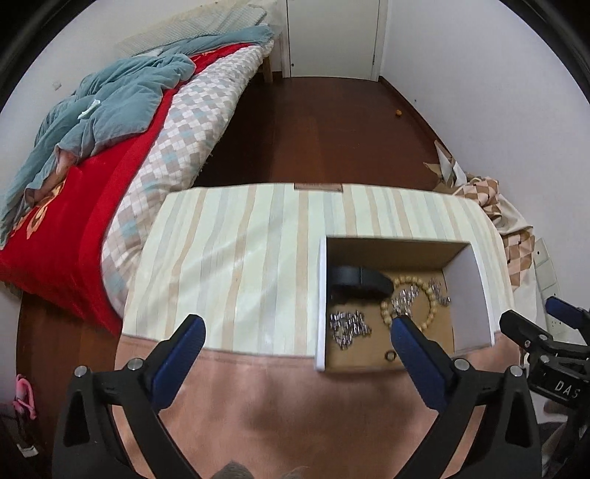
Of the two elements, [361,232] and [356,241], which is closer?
[356,241]

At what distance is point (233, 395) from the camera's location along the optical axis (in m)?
0.195

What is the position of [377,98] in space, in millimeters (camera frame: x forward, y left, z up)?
(1419, -639, 1203)

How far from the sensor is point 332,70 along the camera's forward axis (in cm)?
159.2

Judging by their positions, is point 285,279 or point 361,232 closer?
point 285,279

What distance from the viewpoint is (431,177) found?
0.974 meters

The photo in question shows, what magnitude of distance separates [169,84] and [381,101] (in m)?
1.558

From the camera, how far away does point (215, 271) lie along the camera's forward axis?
26.5 centimetres

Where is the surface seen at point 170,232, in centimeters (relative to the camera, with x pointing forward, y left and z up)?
(29.6, 18.6, 2.7)

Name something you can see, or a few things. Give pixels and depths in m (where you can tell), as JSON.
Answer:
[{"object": "black strap", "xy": [359, 278], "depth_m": 0.205}, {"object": "striped tablecloth", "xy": [236, 258], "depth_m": 0.272}, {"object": "small ring", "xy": [390, 355]}, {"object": "bed", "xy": [112, 150]}, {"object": "wooden bead bracelet", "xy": [430, 294]}, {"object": "open white cardboard box", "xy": [322, 294], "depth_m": 0.179}]

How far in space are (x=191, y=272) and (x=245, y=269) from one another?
71mm

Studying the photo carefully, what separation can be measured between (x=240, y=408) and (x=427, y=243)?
0.259m

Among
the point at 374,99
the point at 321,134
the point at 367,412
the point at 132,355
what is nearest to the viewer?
the point at 367,412

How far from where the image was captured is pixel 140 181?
318 mm

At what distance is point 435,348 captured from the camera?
2.99 inches

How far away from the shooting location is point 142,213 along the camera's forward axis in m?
0.302

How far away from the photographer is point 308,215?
0.302m

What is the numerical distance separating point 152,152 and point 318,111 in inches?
48.54
